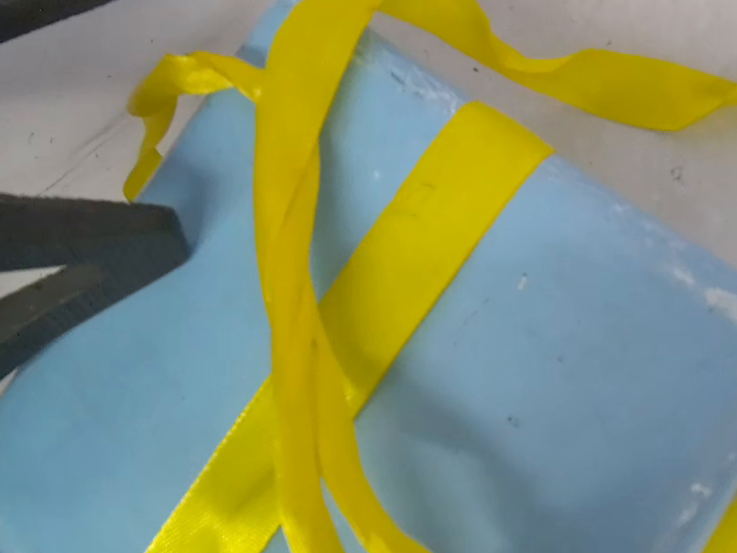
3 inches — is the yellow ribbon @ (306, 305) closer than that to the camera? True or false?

false

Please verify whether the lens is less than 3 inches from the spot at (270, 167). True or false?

false

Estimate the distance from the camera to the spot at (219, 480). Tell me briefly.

I'd say 4.8 inches.

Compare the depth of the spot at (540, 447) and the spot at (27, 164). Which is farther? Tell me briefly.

The spot at (27, 164) is the more distant one.

